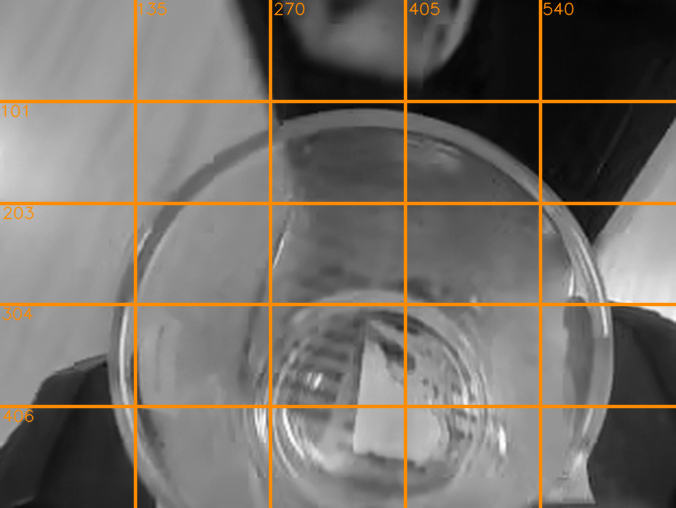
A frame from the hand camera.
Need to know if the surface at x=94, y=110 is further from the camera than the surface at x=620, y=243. yes
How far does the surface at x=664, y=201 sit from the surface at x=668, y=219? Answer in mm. 6
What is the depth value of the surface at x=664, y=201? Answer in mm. 211
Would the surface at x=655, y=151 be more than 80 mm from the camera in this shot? yes
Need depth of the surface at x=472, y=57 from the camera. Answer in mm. 123
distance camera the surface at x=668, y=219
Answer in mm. 209
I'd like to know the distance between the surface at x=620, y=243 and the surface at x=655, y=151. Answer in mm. 82
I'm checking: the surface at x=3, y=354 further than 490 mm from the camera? no
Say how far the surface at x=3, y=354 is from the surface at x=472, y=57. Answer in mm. 178
